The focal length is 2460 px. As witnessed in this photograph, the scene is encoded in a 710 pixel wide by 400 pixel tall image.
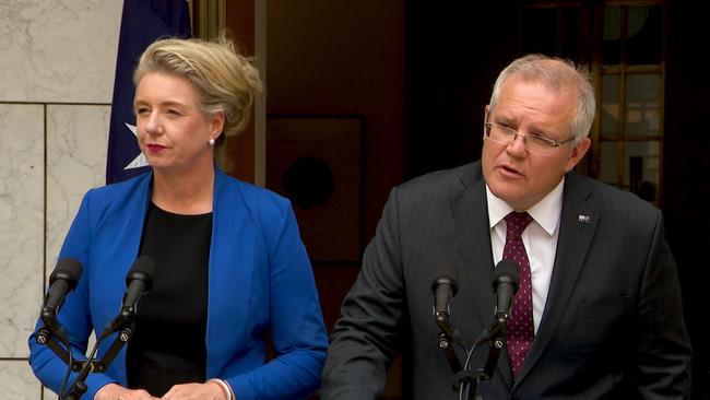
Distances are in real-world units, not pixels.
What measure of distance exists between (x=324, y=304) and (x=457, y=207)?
30.7ft

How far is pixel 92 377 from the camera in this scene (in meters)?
6.20

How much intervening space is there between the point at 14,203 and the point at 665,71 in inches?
184

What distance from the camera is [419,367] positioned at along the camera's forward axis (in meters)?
6.22

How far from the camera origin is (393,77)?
1558 centimetres

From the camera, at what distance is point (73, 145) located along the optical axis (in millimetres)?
9156

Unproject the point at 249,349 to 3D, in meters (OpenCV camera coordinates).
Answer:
(-0.28, 0.39, 6.46)

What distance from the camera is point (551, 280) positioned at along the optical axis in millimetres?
6148

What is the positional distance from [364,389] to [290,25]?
32.1ft

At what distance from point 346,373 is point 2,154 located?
3532mm

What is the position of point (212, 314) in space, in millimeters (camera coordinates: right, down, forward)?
(-361, 289, 6230)

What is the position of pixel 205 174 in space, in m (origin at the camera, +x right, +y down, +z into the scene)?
(-0.40, -0.07, 6.55)

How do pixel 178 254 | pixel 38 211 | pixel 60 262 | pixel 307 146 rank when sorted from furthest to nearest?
pixel 307 146, pixel 38 211, pixel 178 254, pixel 60 262

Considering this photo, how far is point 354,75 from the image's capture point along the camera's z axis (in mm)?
15578

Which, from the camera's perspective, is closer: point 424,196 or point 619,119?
point 424,196

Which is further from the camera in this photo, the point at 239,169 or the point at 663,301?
the point at 239,169

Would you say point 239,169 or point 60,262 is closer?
point 60,262

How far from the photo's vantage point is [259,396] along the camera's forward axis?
20.6 feet

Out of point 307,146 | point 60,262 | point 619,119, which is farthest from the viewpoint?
point 307,146

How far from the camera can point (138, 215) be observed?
648 cm

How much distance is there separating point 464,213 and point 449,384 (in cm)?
48

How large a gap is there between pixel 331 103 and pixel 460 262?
9.33m

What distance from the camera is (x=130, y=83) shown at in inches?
331
